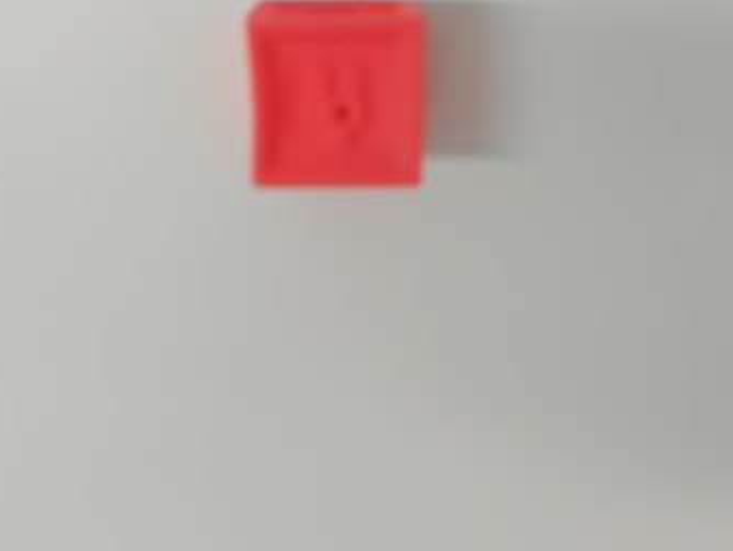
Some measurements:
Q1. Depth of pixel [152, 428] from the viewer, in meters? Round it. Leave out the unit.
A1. 0.42

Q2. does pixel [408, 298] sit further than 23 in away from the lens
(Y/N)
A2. N

